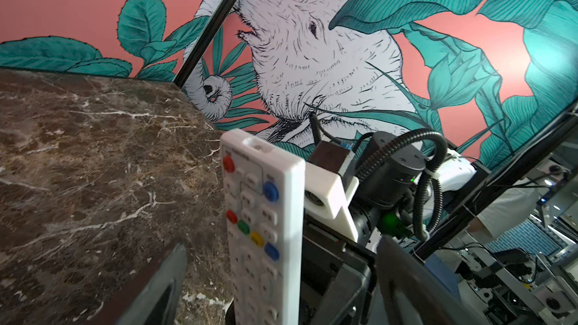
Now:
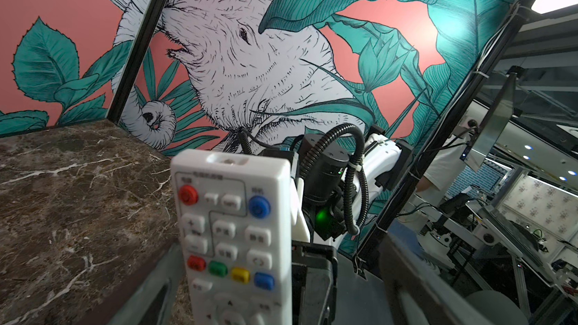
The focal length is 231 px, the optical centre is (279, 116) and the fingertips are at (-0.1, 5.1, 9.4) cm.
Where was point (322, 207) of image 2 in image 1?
[389, 211]
